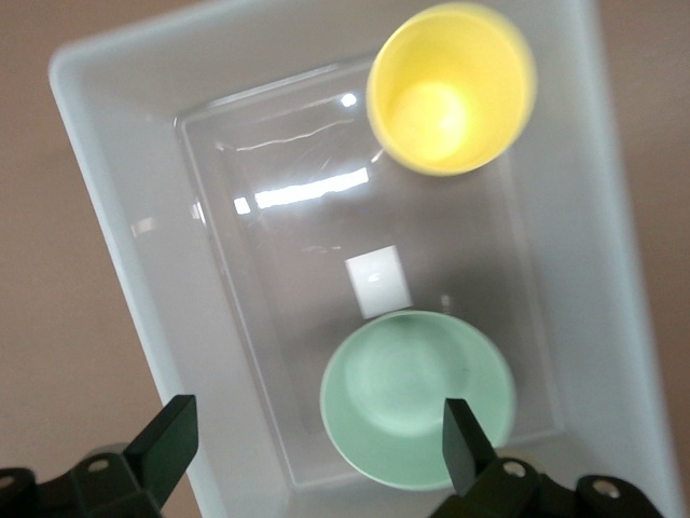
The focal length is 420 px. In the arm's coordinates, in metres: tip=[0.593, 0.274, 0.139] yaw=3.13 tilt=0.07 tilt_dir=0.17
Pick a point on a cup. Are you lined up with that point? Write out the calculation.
Cup: pixel (452, 89)
Spot straight below the gripper: (347, 330)
Offset right in the image ≈ 0.071 m
Offset up in the image ≈ 0.164 m
Image right, in the arm's axes = (cos(yaw), sin(yaw)) = (cos(3.13), sin(3.13)) = (-1.000, 0.012)
Image up, in the arm's axes = (-sin(yaw), cos(yaw)) = (-0.012, -1.000)
Move = offset right × image right + offset up × image up = 0.071 × (-1.000, 0.012) + 0.164 × (-0.012, -1.000) = (-0.073, -0.163) m
Target = tip + move = (0.593, 0.274) + (-0.073, -0.163) = (0.520, 0.111) m
Distance to move = √((-0.073)² + (-0.163)²) = 0.179 m
Lined up (within 0.02 m)? 0.179 ≥ 0.02, so no
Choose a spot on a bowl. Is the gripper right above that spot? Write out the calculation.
Bowl: pixel (419, 398)
Spot straight below the gripper: (347, 330)
Offset right in the image ≈ 0.051 m
Offset up in the image ≈ -0.050 m
Image right, in the arm's axes = (cos(yaw), sin(yaw)) = (cos(3.13), sin(3.13)) = (-1.000, 0.012)
Image up, in the arm's axes = (-sin(yaw), cos(yaw)) = (-0.012, -1.000)
Move = offset right × image right + offset up × image up = 0.051 × (-1.000, 0.012) + (-0.050) × (-0.012, -1.000) = (-0.050, 0.051) m
Target = tip + move = (0.593, 0.274) + (-0.050, 0.051) = (0.543, 0.325) m
Distance to move = √((-0.050)² + 0.051²) = 0.071 m
Lined up (within 0.02 m)? 0.071 ≥ 0.02, so no
